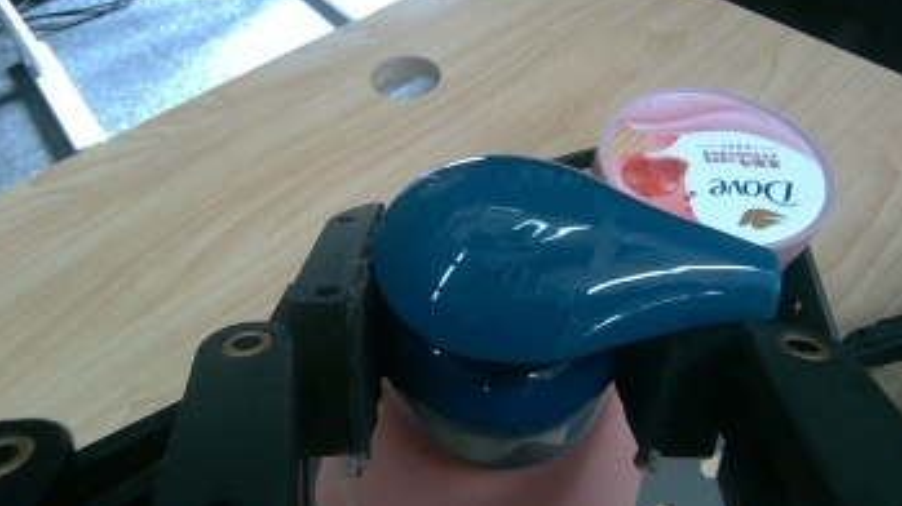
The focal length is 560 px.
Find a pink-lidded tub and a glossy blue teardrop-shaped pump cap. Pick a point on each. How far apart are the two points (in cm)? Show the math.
Pink-lidded tub: pixel (699, 151), depth ≈ 23.9 cm
Glossy blue teardrop-shaped pump cap: pixel (536, 269), depth ≈ 7.6 cm
Difference across the image ≈ 10.6 cm
Depth difference = 23.9 - 7.6 = 16.3 cm
Distance = √(difference across the image² + depth difference²) = √(10.6² + 16.3²) = 19.4 cm
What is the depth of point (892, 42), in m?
1.05
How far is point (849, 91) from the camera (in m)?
0.37
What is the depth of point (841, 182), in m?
0.32
